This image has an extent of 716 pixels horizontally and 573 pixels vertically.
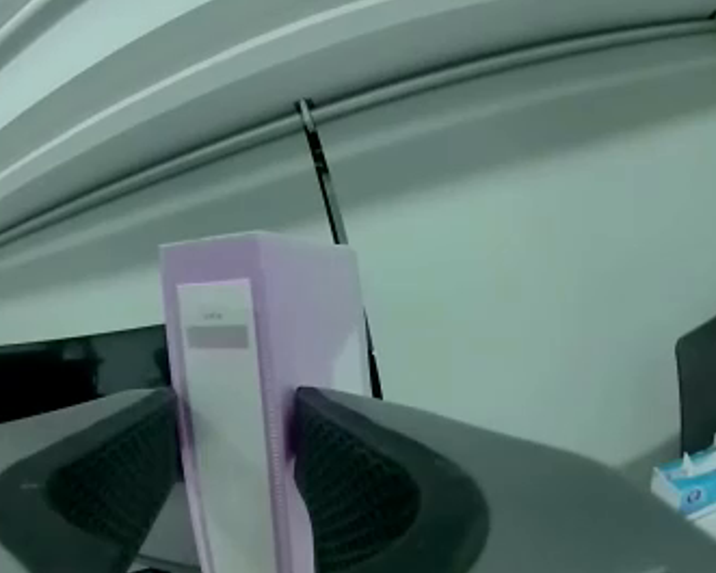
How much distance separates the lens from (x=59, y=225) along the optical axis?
2.839ft

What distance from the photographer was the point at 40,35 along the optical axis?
1.344 ft

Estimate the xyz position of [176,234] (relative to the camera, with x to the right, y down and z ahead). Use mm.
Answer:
(-521, -143, 839)

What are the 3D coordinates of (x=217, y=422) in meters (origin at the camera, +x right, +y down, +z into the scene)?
(-0.044, 0.048, 0.102)

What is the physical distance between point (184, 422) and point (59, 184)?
3.921ft

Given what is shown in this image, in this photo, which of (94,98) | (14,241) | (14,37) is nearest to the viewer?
(14,37)

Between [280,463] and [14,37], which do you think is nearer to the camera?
[280,463]

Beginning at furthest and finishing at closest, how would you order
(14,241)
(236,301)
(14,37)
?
(14,241) → (14,37) → (236,301)

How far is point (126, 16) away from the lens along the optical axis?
522 mm

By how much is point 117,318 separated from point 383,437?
1.037 meters

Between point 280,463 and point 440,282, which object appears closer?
point 280,463

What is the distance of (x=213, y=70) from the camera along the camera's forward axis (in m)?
0.660

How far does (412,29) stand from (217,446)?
2.946 feet

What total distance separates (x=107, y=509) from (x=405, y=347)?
2.449ft

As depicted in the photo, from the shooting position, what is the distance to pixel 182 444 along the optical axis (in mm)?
102

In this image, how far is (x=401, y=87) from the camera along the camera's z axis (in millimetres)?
818

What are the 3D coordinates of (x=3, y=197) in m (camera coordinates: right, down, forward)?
(-1.244, -0.279, 0.684)

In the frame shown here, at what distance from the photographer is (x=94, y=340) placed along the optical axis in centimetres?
37.4

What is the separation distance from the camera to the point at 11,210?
0.767m

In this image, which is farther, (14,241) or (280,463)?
(14,241)

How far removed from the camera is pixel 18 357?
1.228 feet

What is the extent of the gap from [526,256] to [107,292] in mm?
1181

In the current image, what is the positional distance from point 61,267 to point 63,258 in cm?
3.4
